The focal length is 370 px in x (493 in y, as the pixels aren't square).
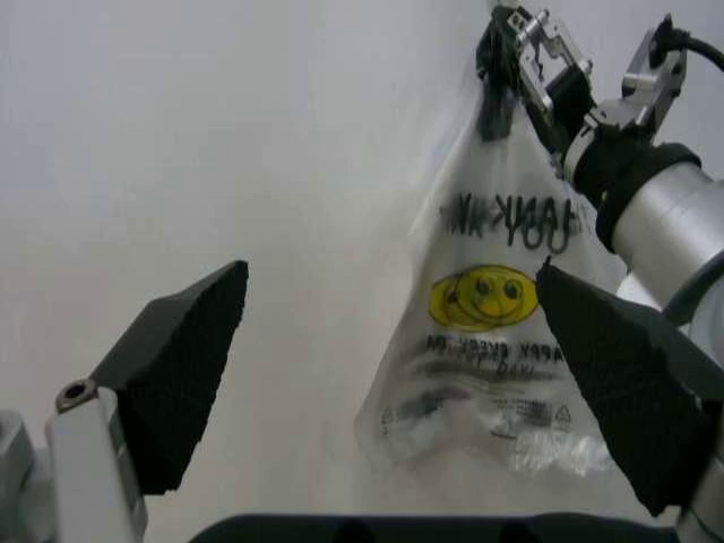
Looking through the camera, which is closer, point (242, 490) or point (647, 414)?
point (647, 414)

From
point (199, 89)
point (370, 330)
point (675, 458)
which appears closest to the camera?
point (675, 458)

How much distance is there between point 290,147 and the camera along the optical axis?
43.8 cm

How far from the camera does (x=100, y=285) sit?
17.10 inches

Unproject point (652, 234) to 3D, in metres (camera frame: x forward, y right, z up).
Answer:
(0.254, 0.201, 0.020)

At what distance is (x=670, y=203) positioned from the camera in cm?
25.0

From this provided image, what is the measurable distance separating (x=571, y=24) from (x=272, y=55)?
1.216 ft

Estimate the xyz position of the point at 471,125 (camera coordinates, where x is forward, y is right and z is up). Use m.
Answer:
(0.441, 0.131, 0.134)

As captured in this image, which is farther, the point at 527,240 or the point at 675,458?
the point at 527,240

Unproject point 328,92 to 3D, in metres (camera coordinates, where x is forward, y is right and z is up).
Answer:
(0.433, -0.040, 0.160)

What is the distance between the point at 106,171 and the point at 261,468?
1.119 feet

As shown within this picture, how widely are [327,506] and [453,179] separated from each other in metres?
0.385

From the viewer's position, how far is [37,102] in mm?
392

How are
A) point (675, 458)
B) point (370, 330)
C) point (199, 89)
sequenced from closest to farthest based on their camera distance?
point (675, 458)
point (199, 89)
point (370, 330)

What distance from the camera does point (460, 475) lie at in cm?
55.0

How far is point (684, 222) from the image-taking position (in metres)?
0.240

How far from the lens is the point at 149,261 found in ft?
1.436

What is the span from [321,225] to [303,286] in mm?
63

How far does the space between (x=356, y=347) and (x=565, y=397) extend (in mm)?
281

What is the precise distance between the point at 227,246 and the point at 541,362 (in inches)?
16.52

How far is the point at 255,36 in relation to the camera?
16.18 inches

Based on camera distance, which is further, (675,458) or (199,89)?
(199,89)

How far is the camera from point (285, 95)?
1.400 feet
